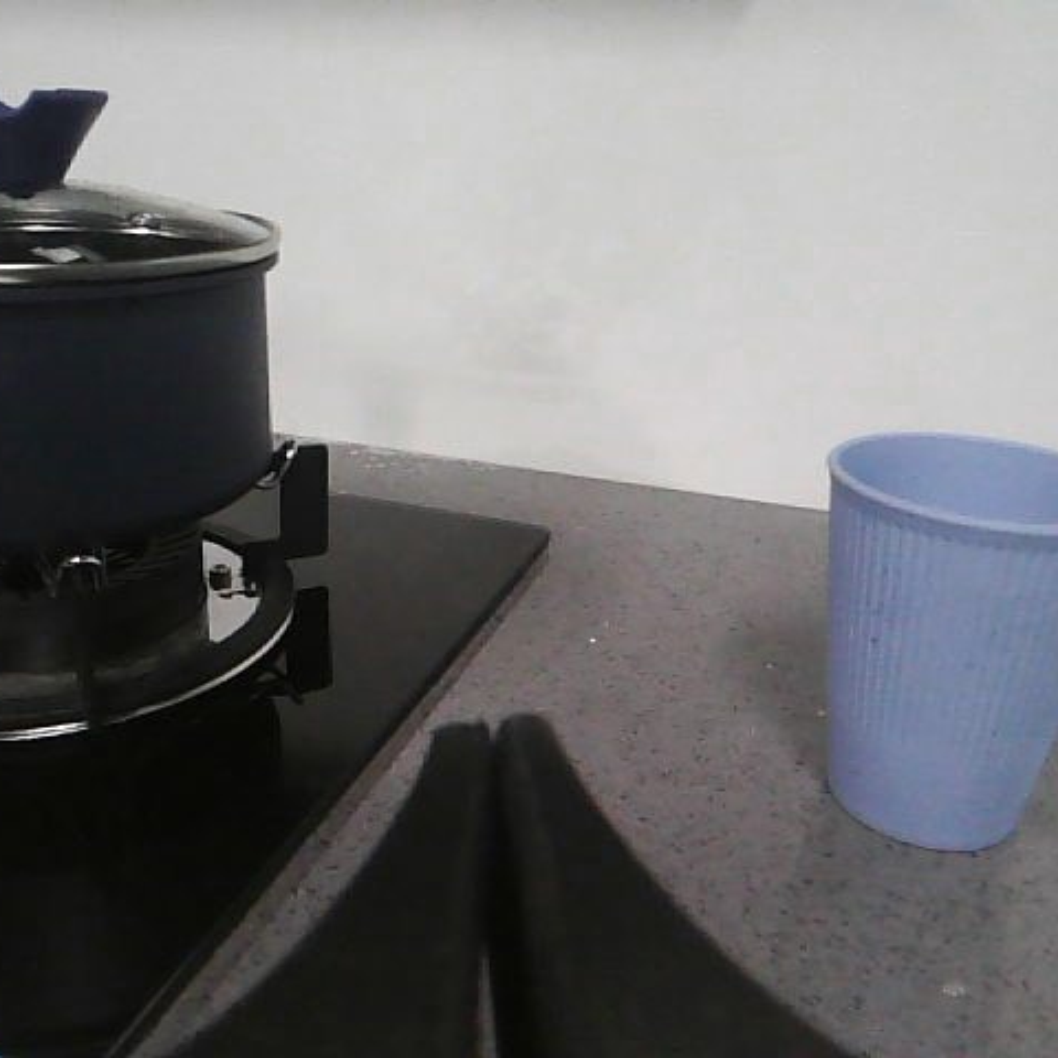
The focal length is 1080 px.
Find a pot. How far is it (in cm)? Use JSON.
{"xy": [27, 353], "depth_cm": 30.6}
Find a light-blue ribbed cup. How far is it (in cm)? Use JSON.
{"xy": [977, 549], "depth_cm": 27.7}
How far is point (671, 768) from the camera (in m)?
0.350
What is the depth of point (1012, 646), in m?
0.287
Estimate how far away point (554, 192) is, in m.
0.580
